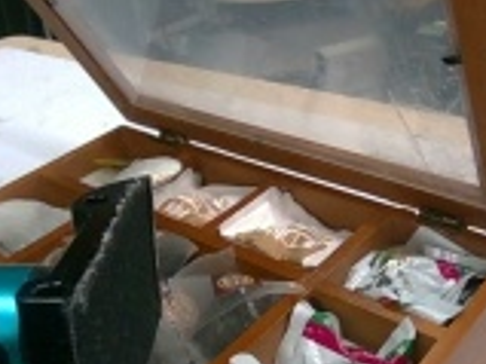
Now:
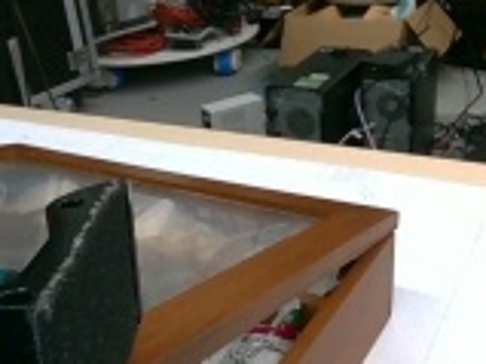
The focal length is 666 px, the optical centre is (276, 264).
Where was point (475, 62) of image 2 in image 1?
out of view
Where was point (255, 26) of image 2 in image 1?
out of view
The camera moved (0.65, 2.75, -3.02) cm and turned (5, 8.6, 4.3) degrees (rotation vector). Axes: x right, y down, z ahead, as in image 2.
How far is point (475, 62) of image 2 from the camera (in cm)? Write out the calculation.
In image 1: out of view, so can't triangulate
Depth by eye ≈ 289.7 cm
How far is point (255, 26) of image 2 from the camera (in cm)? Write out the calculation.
In image 1: out of view, so can't triangulate
Depth by eye ≈ 332.2 cm
